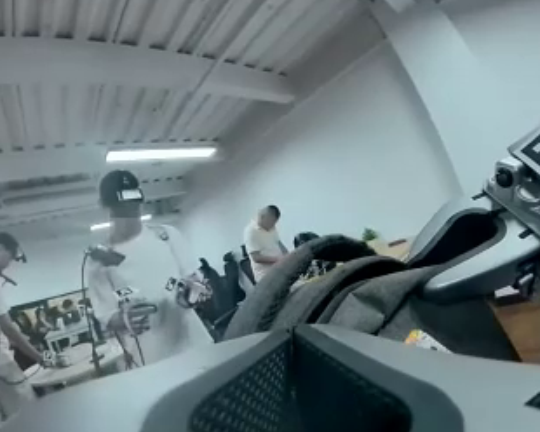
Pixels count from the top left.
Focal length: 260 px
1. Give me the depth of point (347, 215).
Roughly 10 feet from the viewpoint.
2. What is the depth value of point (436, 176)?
7 feet or so.
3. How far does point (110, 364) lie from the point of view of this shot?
5 feet, roughly.
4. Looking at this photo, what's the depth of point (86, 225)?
About 14 feet from the camera.
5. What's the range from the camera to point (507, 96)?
Depth: 5 feet.
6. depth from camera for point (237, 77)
That's 8 feet.
